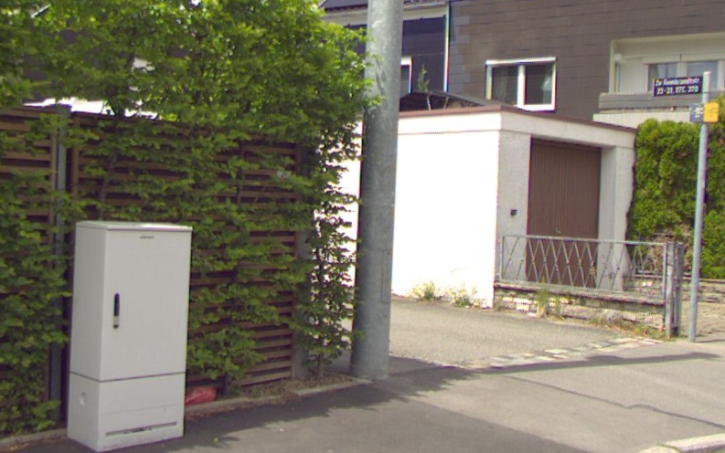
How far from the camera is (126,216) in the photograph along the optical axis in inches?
213

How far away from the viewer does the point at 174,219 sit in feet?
19.1

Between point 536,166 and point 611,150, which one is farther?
point 611,150

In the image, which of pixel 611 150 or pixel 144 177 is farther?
pixel 611 150

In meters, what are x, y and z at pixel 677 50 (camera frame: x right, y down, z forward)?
(7.83, -4.32, 24.59)

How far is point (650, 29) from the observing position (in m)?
24.0

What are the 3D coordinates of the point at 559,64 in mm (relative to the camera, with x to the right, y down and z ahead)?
(5063, -4153, 25129)

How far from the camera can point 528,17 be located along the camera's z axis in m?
25.3

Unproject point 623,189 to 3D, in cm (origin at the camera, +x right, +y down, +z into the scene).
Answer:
(403, -57, 1522)

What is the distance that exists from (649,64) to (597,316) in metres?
14.9

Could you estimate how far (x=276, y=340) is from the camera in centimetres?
668

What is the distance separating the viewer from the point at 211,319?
6.02 m

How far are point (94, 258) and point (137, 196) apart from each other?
782 millimetres

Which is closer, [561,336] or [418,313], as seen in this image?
[561,336]

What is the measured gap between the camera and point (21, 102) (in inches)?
196

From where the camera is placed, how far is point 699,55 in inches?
965

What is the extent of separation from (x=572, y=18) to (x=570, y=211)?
11.7 m

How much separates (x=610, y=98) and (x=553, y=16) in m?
2.89

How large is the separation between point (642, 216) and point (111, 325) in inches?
477

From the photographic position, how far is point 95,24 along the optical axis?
5.22 meters

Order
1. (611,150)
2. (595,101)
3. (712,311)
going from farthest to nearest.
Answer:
(595,101), (611,150), (712,311)

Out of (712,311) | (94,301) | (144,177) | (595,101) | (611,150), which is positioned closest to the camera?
(94,301)

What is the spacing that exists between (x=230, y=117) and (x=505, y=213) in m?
7.05
